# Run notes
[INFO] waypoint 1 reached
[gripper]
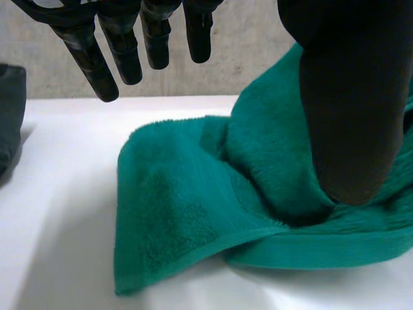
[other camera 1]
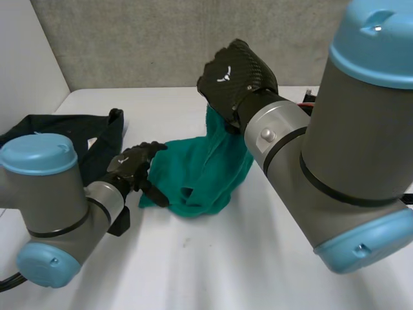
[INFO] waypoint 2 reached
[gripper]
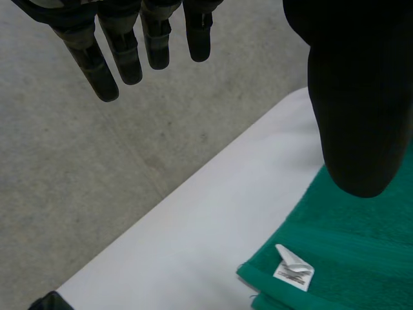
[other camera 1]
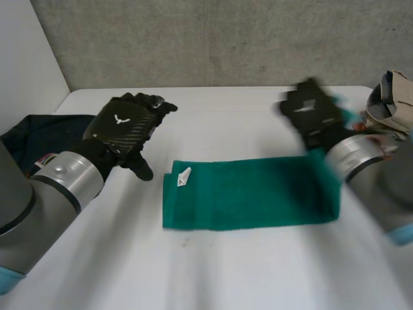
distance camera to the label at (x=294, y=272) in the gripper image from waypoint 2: 28 cm.
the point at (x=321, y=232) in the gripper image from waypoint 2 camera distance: 31 cm.
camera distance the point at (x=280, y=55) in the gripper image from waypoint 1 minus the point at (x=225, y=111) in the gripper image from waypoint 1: 22 cm.
